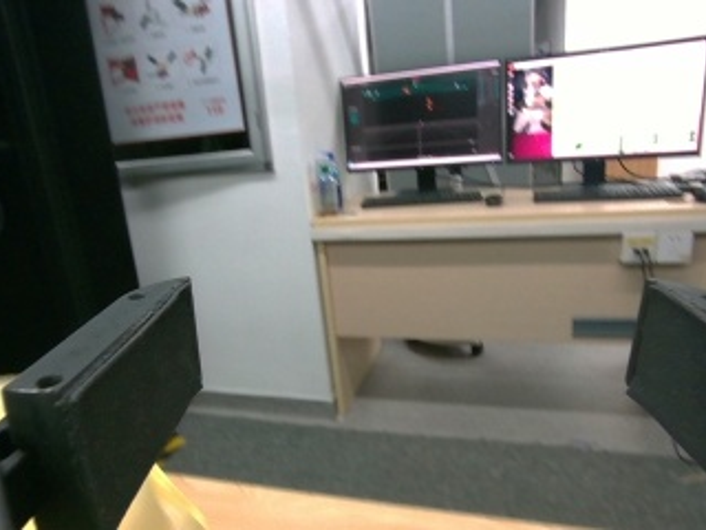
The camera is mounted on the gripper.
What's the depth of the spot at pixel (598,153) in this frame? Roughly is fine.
~1.5 meters
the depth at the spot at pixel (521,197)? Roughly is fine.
~1.6 meters
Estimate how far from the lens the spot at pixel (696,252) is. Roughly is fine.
~1.2 meters
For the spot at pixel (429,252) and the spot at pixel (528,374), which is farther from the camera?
The spot at pixel (528,374)
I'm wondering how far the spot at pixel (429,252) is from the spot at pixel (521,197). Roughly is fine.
~0.4 meters
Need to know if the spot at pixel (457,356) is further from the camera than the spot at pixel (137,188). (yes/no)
Yes
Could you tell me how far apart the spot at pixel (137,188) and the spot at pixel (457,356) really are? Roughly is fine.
~1.4 meters
